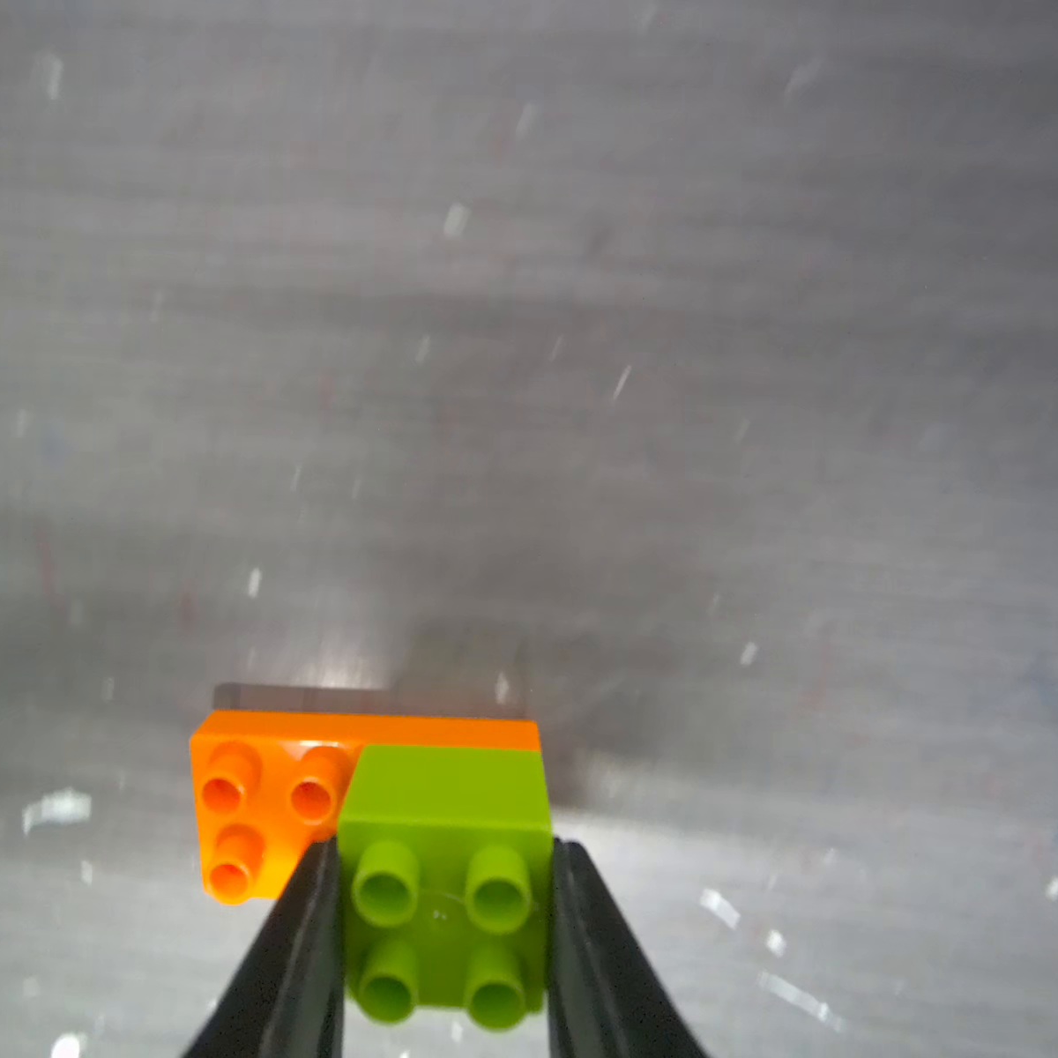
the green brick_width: 28 mm
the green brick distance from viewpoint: 83 mm
